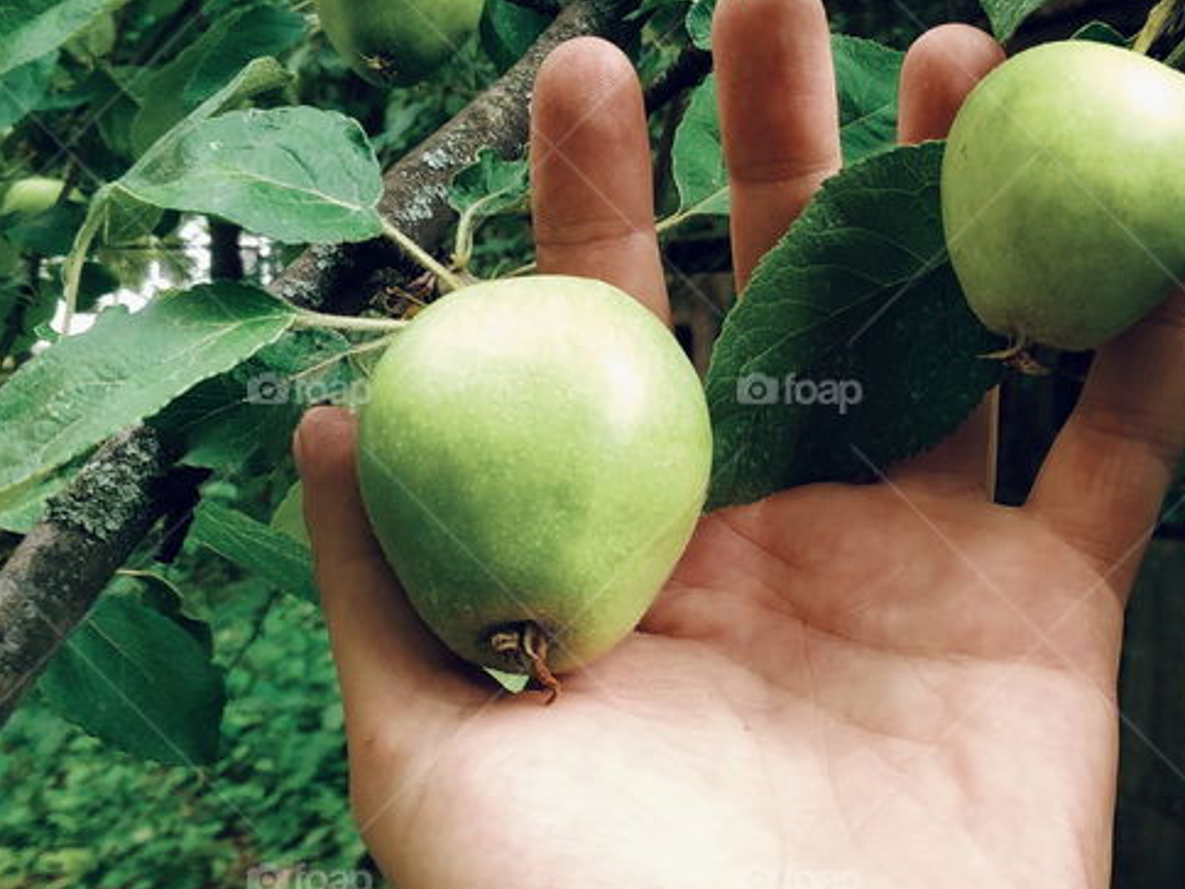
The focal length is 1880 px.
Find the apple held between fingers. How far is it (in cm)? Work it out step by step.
Position in the image: (534, 466)
Edge pixels: (525, 672), (539, 275)
Apparent span = sqrt((539 - 525)^2 + (672 - 275)^2) = 397 px
Physical span: about 6.4 cm
Distance = focal length * physical span / apparent span = 1880 * 6.4 / 397 = 30.3 cm
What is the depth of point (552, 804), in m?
0.327
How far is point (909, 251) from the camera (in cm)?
32.3
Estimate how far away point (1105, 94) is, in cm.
28.3
